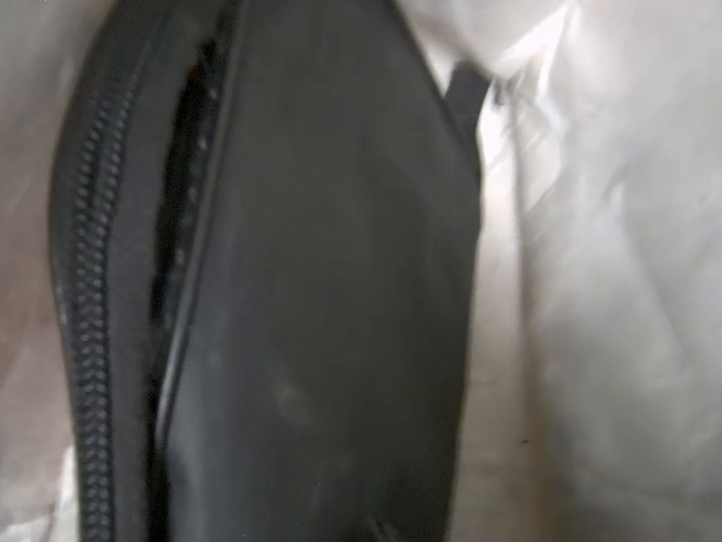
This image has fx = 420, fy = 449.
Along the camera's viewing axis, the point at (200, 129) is 68 mm out.
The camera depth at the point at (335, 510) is 84 mm.
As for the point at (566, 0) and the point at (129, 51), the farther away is the point at (566, 0).
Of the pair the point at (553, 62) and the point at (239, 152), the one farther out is the point at (553, 62).
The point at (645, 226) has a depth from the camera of 166 mm.
